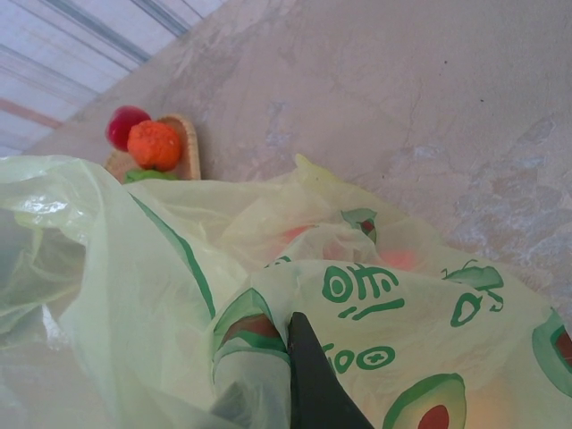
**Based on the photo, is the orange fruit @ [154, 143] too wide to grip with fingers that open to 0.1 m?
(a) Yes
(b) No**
b

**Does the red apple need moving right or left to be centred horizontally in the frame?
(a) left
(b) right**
b

